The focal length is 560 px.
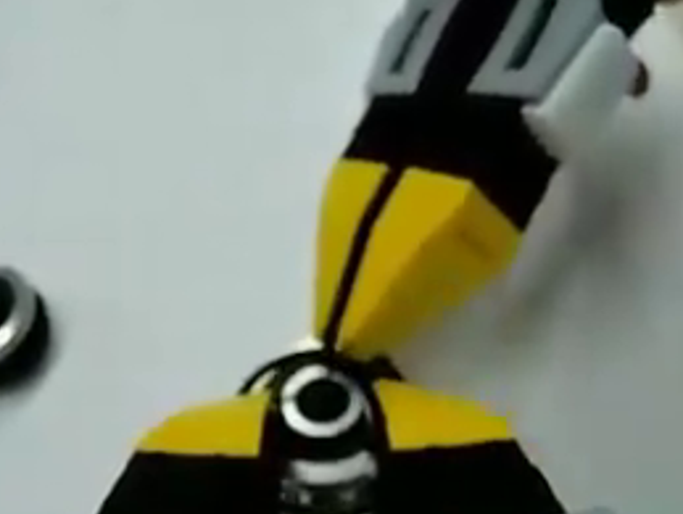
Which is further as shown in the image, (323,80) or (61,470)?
(323,80)

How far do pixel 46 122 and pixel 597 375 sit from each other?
27.4 cm

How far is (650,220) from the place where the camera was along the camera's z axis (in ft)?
0.62

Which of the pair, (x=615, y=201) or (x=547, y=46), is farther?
(x=615, y=201)

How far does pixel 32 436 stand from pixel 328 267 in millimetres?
102

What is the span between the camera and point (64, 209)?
0.21m

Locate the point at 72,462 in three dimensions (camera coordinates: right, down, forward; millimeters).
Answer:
(-73, 62, 139)

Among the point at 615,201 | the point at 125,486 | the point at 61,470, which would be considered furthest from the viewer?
the point at 615,201

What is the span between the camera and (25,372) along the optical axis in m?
0.16

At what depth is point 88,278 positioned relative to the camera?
18.6cm

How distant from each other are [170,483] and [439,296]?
2.80 inches

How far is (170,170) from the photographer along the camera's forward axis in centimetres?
22.6

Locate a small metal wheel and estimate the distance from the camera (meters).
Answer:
[323,409], 0.131 meters

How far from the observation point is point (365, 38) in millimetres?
298

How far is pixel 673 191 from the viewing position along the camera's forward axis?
19.7 centimetres

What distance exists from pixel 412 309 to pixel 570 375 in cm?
6.1

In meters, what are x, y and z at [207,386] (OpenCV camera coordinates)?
(-0.038, 0.038, 0.157)

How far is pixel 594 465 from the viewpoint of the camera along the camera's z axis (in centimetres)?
13.2
